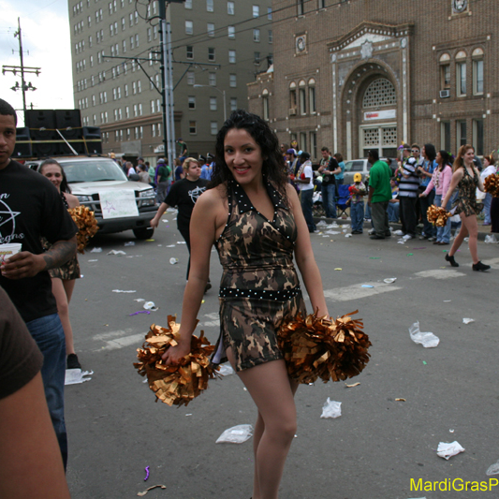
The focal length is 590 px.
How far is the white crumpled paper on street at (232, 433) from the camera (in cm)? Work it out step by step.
Edges: (220, 435), (252, 435)
Physical size ≈ 21.9 cm
Size in pixels = 252 - 220 = 32 px
Depth = focal length · physical size / size in pixels = 590 · 21.9 / 32 = 403.8 cm
